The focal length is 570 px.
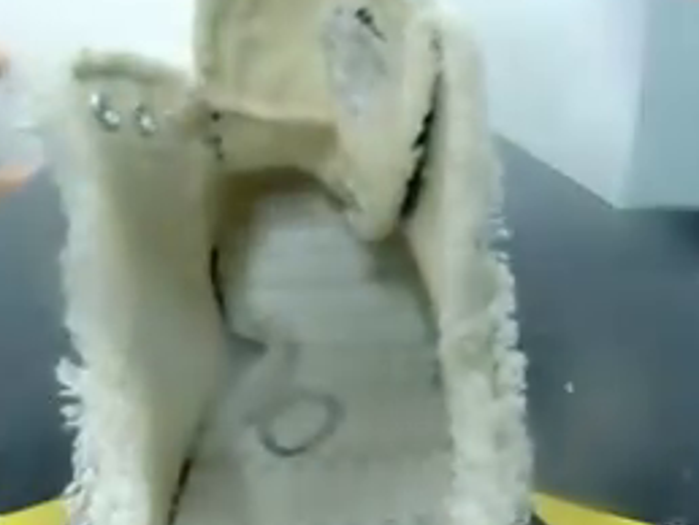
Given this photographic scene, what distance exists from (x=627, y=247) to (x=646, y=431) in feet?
0.47

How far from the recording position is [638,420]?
155 mm

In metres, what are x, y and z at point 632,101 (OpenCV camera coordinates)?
(0.167, -0.096, 0.301)

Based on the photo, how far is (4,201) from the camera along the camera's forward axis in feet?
1.10

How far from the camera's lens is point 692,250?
0.895 ft

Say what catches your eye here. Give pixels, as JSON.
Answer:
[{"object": "shoe", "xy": [296, 472]}]

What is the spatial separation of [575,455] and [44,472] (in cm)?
14.4

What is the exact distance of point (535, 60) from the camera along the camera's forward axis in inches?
16.07

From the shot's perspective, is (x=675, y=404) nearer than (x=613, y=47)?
Yes

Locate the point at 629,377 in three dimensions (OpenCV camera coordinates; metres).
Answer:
(0.095, 0.037, 0.175)

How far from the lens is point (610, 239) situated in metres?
0.28

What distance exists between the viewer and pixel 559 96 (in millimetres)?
381

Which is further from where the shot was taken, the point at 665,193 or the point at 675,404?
the point at 665,193

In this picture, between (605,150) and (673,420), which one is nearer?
(673,420)

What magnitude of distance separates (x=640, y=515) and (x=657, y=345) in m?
0.09

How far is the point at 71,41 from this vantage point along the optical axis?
52.27 inches

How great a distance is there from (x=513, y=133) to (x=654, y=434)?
1.145 feet

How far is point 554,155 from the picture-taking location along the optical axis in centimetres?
39.9
